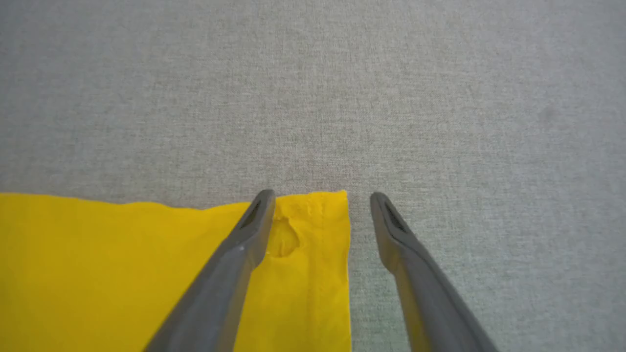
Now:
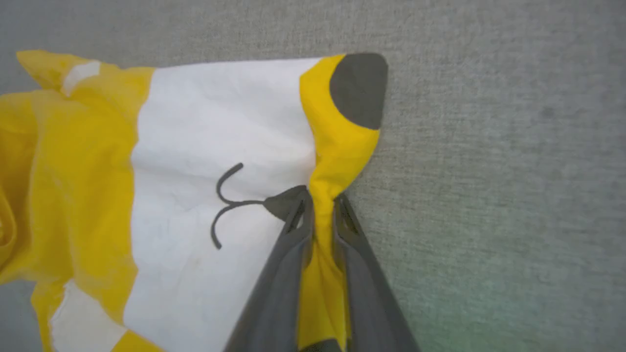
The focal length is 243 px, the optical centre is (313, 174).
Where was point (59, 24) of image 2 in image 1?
out of view
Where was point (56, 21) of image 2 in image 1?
out of view
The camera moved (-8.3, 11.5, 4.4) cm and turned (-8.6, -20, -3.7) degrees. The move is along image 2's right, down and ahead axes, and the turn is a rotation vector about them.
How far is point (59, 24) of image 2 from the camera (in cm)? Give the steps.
In image 1: out of view, so can't triangulate
Estimated depth ≈ 16.8 cm
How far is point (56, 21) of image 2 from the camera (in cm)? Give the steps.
In image 1: out of view, so can't triangulate
Estimated depth ≈ 17.1 cm
